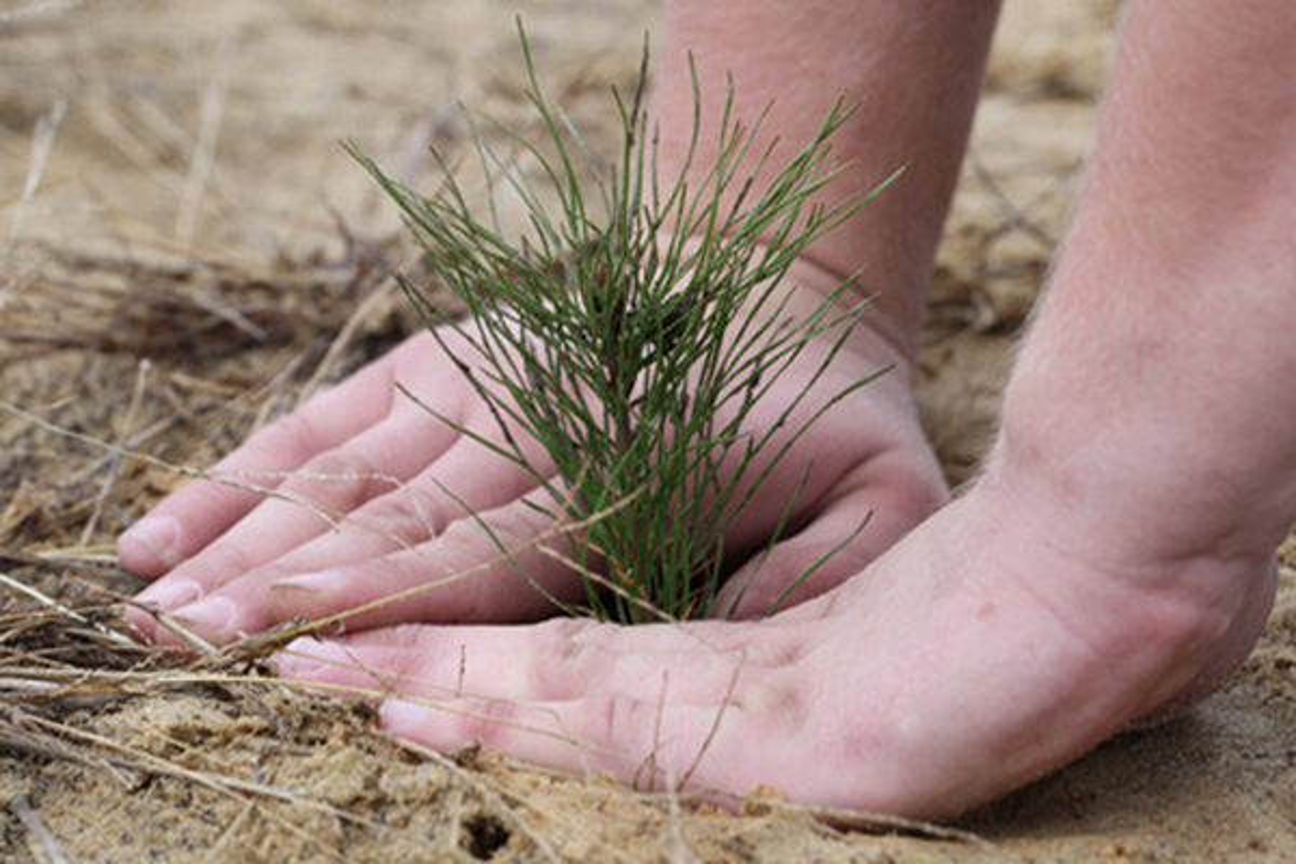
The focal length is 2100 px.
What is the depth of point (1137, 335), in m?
0.381
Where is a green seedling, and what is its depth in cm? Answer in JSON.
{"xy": [636, 335], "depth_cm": 41.2}
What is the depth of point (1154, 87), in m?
0.380
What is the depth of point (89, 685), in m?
0.418
